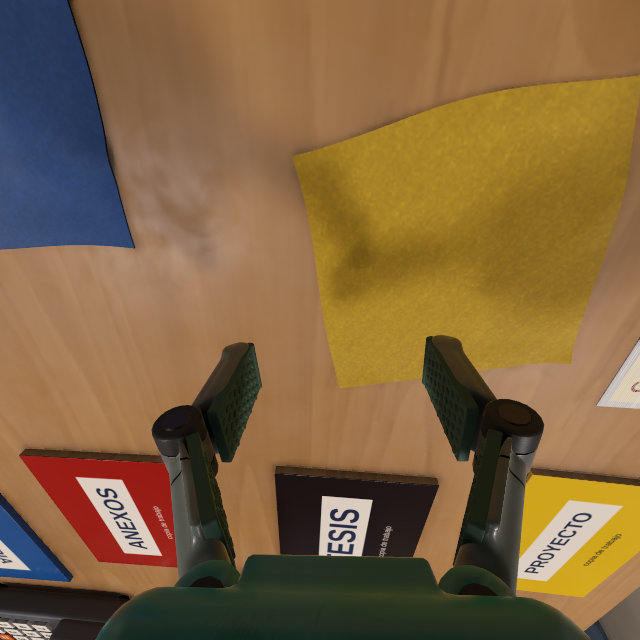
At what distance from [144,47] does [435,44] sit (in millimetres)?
131

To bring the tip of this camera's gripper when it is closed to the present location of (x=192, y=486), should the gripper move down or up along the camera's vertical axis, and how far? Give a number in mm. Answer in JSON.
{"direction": "down", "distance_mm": 19}

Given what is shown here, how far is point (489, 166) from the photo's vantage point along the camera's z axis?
0.156 meters

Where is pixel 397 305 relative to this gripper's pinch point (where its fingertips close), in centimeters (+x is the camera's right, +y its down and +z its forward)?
(4.1, -3.2, 6.3)

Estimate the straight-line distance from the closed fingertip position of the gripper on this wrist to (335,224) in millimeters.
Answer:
86

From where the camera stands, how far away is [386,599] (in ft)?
0.150

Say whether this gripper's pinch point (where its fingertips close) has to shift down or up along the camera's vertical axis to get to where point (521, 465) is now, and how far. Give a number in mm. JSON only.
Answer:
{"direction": "down", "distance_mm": 17}

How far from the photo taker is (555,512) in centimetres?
28.6

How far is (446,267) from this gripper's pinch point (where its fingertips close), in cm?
9.9

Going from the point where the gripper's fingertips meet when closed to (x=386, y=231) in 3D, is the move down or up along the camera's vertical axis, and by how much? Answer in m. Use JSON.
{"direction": "up", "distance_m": 0.072}

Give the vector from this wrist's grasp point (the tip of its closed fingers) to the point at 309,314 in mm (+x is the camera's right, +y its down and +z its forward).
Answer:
(-15, -26, 72)

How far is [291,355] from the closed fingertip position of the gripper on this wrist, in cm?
9.5

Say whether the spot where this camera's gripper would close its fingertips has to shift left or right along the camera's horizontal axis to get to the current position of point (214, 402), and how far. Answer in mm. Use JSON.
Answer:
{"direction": "left", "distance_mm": 44}

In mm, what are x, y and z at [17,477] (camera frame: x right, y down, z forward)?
(-317, 165, 326)

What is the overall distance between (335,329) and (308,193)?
8.7 cm

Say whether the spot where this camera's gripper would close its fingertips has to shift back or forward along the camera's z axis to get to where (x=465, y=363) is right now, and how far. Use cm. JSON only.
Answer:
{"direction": "back", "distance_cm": 2.1}

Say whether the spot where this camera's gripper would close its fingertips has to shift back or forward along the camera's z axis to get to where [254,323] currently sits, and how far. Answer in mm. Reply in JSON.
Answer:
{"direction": "forward", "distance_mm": 78}

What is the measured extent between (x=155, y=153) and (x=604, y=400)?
0.333 meters

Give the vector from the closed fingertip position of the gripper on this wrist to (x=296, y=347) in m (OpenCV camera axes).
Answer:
(-0.025, -0.003, 0.086)

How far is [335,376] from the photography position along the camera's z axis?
0.231 metres
